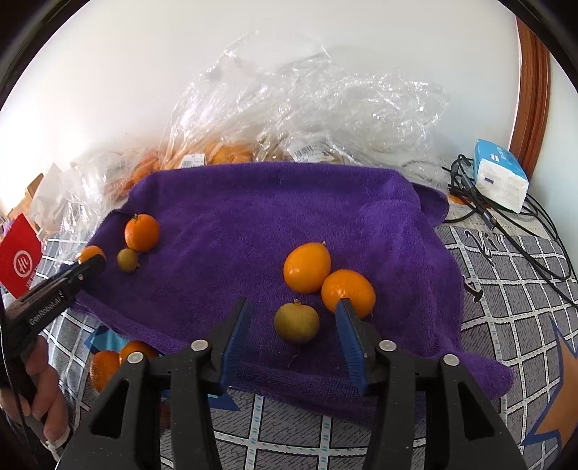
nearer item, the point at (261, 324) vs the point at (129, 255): The point at (261, 324)
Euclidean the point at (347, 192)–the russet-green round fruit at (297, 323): 6 inches
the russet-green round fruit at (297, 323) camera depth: 5 inches
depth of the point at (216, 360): 3 inches
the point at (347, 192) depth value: 9 inches
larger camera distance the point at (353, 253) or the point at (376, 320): The point at (353, 253)
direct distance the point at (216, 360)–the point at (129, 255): 7 inches
